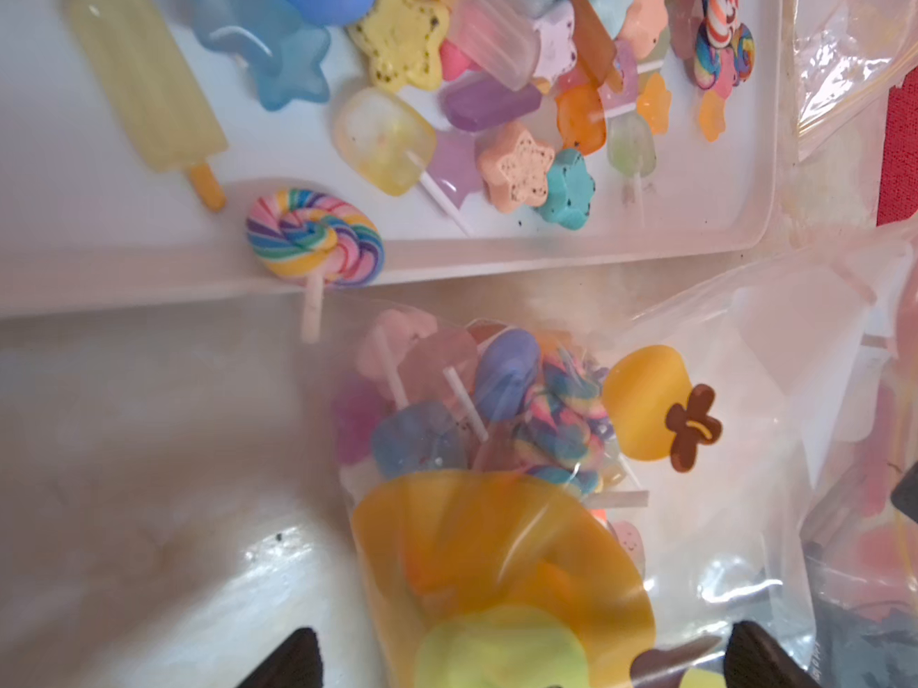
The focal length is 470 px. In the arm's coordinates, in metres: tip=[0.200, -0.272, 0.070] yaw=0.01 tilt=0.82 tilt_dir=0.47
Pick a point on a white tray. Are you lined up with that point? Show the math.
White tray: pixel (17, 215)
Spot straight below the gripper: (515, 645)
Gap right in the picture ≈ -0.065 m
Gap up in the picture ≈ 0.079 m
Picture right, in the arm's axes = (cos(yaw), sin(yaw)) = (cos(0.01), sin(0.01)) = (1.000, 0.010)
Picture up, in the arm's axes = (-sin(yaw), cos(yaw)) = (-0.010, 1.000)
Move = gap right · picture right + gap up · picture up = -0.065 · (1.000, 0.010) + 0.079 · (-0.010, 1.000) = (-0.066, 0.078) m
Goal = tip + move = (0.200, -0.272) + (-0.066, 0.078) = (0.134, -0.194) m
Length of the move = √((-0.066)² + 0.078²) = 0.102 m
Lined up (within 0.02 m)? 0.102 ≥ 0.02, so no
